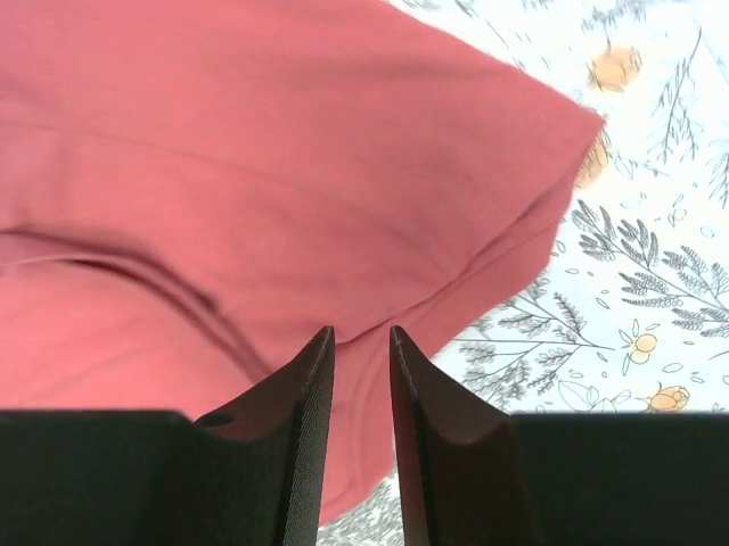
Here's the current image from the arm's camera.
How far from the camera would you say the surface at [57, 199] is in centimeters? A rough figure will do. It's 23 cm away.
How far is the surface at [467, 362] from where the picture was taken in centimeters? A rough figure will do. Its depth is about 24 cm.
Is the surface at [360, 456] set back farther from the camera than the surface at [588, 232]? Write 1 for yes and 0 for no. 1
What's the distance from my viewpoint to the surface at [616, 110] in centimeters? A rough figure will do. The depth is 20 cm.
